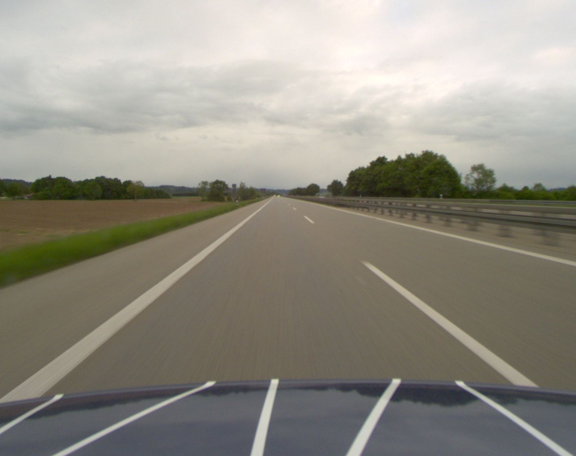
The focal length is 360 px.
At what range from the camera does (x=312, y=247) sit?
37.5 ft

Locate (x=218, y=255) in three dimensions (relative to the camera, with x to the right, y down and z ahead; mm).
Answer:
(-1968, 757, 10106)

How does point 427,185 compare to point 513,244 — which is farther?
point 427,185

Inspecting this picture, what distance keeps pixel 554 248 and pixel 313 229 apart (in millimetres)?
8980

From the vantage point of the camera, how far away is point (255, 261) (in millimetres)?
9220

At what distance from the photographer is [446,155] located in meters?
63.8

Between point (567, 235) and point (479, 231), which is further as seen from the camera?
point (479, 231)

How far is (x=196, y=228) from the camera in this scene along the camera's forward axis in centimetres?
1922

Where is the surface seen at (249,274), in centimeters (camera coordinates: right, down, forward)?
(-83, 97, 770)

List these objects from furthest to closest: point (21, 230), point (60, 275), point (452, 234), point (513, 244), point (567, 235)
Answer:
point (21, 230), point (452, 234), point (513, 244), point (567, 235), point (60, 275)

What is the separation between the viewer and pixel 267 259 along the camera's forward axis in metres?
9.41

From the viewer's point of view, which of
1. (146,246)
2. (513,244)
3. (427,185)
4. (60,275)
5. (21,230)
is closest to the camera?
(60,275)

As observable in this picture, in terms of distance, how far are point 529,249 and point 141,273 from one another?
1021cm

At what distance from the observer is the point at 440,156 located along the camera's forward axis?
71.5m

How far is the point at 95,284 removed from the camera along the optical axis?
718 centimetres

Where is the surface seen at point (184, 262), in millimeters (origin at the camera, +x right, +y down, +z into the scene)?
(-2644, 874, 9179)

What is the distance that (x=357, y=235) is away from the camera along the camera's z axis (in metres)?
14.0

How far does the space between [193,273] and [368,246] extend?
5742mm

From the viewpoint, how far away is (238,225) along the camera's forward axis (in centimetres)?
1992

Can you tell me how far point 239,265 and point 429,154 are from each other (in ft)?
232

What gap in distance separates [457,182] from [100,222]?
56245 millimetres

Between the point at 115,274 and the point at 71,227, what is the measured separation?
38.7 metres
